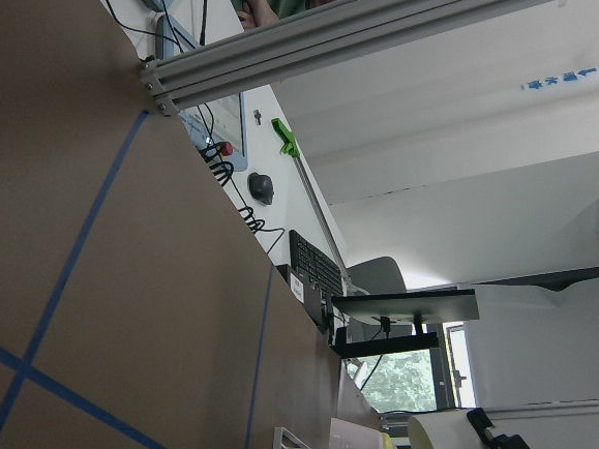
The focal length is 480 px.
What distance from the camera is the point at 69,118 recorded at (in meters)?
0.482

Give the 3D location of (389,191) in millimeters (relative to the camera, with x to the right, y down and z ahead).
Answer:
(461, -167, 2477)

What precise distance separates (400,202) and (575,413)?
1.407 m

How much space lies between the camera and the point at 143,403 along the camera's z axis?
0.509 m

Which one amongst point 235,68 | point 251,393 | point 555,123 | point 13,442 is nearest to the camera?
point 13,442

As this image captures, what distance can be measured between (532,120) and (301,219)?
1.585 m

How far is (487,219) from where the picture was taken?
2.571 metres

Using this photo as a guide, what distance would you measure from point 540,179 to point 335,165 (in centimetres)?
103.3

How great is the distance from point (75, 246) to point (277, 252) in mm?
792

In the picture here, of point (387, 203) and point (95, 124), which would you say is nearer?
point (95, 124)

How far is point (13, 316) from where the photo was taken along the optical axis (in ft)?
1.264

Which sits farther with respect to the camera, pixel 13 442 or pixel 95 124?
pixel 95 124

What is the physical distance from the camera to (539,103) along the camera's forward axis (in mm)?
2409

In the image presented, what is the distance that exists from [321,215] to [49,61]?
47.93 inches

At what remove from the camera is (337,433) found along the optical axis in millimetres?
771

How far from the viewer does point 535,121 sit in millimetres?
2411

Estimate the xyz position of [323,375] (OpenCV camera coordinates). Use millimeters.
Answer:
(52, 331, 1065)

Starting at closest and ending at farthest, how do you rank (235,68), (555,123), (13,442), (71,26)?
(13,442) < (71,26) < (235,68) < (555,123)

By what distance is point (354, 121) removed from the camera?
9.208 feet

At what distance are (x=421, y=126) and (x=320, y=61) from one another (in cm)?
214.2

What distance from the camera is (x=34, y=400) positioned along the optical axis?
38.9 cm

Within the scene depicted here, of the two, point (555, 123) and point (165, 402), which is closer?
point (165, 402)

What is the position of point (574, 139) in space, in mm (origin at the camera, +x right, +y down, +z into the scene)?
(1280, -398, 2261)
